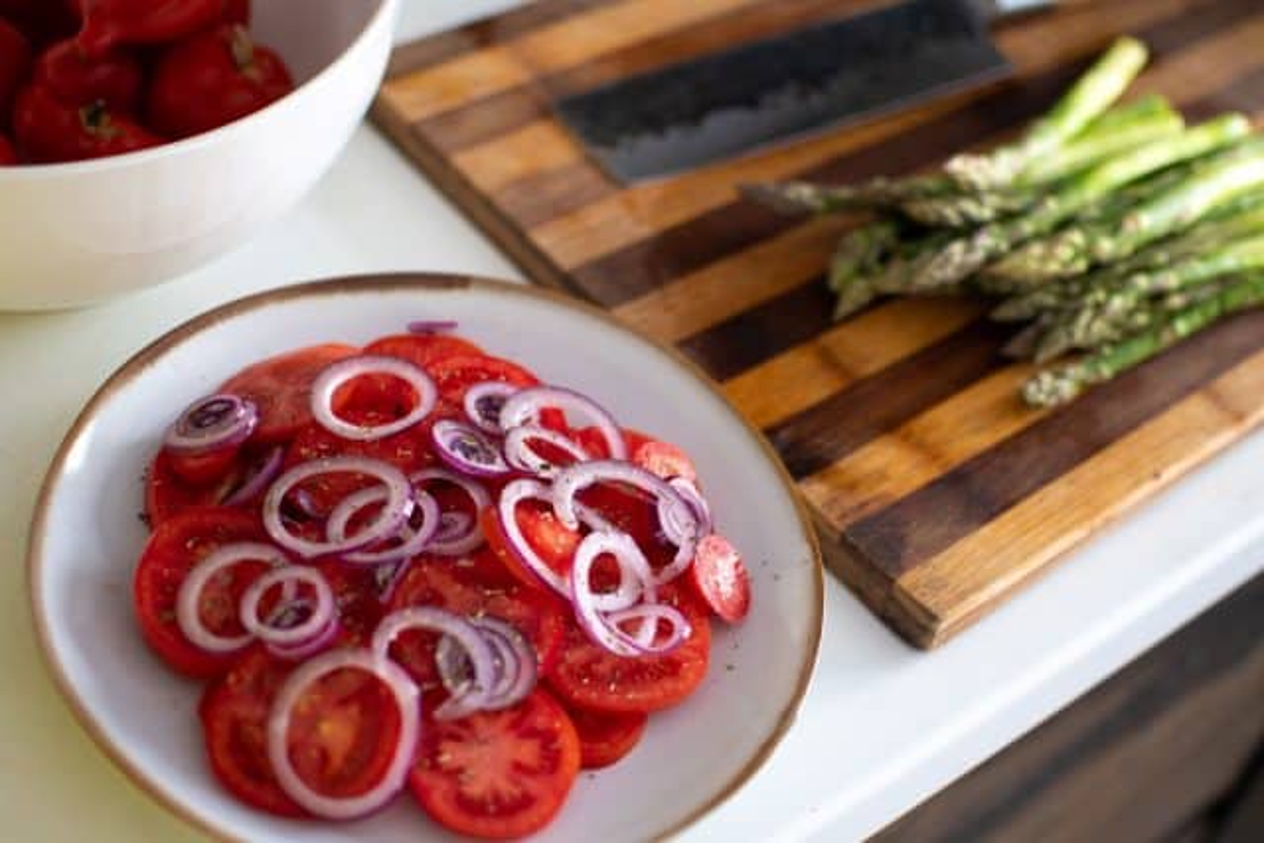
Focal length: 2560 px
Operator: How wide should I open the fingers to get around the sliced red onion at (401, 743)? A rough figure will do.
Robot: About 0.05m.
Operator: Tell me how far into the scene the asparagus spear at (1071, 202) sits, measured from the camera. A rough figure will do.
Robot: About 1.05m.
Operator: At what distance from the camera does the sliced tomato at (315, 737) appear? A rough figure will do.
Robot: About 0.78m.
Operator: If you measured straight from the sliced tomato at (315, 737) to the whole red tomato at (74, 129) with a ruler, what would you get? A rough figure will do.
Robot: About 0.26m.
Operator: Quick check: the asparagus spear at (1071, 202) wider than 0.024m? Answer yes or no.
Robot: No.
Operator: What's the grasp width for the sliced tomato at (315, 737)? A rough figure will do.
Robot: About 0.06m.
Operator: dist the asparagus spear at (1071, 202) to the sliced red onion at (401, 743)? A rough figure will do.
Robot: About 0.42m.
